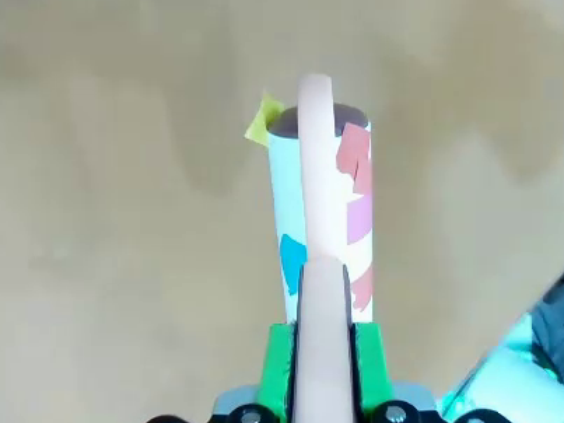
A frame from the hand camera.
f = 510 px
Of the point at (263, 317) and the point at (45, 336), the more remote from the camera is the point at (263, 317).
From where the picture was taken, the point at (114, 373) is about 312 mm away.
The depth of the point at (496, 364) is 715 mm.
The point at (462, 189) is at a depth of 456 mm.
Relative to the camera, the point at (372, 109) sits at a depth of 375 mm.
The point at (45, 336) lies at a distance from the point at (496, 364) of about 663 mm.
